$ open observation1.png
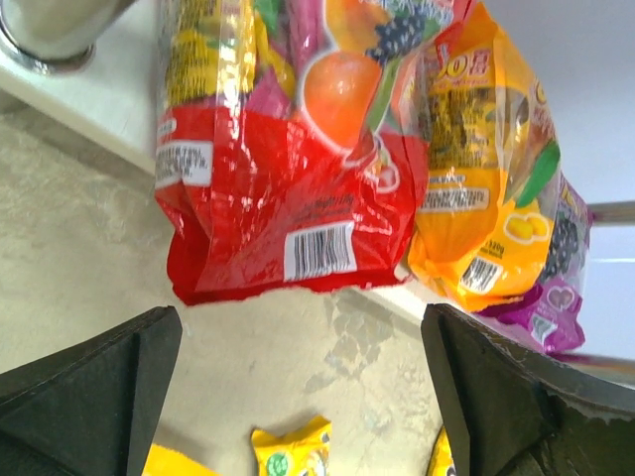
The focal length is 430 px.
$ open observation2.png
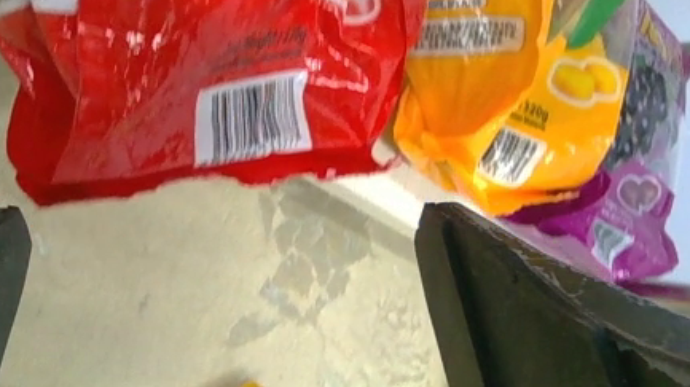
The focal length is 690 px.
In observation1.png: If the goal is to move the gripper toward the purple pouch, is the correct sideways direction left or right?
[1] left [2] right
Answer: [2] right
